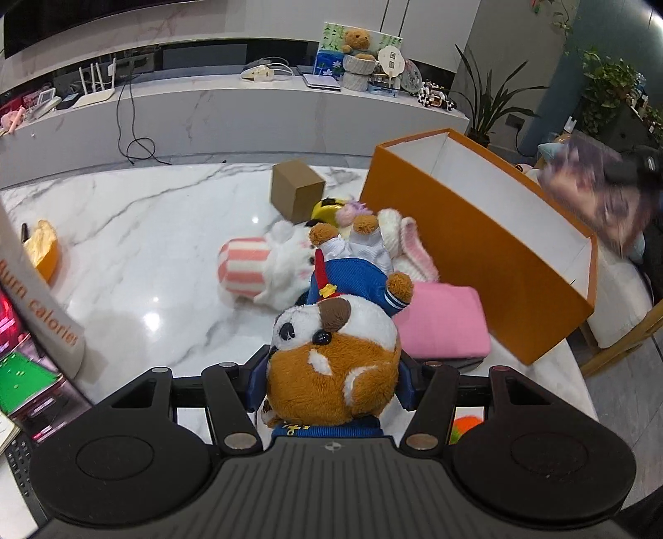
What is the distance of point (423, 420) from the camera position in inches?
2.72

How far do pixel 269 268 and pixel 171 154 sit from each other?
1.238 m

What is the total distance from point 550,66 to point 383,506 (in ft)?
7.705

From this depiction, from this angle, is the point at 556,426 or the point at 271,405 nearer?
the point at 556,426

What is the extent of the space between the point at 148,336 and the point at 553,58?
7.836 ft

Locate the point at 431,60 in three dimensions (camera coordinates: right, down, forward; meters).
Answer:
(0.527, -1.145, 1.289)

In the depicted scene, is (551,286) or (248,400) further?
(551,286)

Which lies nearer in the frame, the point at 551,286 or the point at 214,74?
the point at 551,286

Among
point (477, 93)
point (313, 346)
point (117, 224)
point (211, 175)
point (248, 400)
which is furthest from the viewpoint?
point (477, 93)

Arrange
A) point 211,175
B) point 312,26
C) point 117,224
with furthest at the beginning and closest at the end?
point 312,26 > point 211,175 > point 117,224

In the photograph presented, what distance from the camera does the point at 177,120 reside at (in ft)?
3.464

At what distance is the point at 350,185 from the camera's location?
1.574 feet

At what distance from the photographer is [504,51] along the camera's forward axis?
1.224 m

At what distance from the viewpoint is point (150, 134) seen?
3.476 ft

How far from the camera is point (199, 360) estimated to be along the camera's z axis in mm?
254

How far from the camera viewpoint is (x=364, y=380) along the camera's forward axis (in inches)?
4.21

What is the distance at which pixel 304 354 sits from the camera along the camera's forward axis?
0.116 meters

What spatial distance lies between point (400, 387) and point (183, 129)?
1354 millimetres

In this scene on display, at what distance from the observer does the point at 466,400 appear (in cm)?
9.0

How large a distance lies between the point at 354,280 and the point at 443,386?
7.9cm

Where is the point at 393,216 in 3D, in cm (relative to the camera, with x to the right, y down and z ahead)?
(6.2, -6.1, 30.6)

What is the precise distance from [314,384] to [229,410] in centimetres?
4.1

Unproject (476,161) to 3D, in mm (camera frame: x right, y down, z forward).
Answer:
(234, -188, 442)
